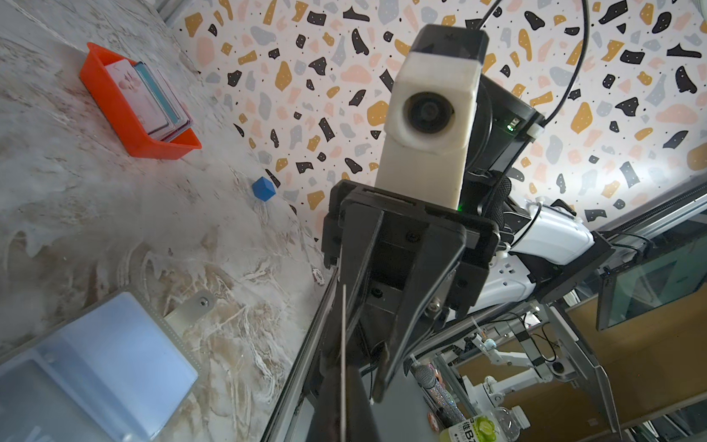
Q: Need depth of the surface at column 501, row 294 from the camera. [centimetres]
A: 43.1 centimetres
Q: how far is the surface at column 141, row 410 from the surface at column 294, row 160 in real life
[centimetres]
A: 61.0 centimetres
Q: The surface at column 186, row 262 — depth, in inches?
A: 12.7 inches
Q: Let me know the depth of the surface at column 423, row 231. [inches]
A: 6.3 inches
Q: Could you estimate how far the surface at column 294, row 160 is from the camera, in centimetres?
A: 74.4 centimetres
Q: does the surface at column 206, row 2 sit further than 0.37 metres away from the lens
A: yes
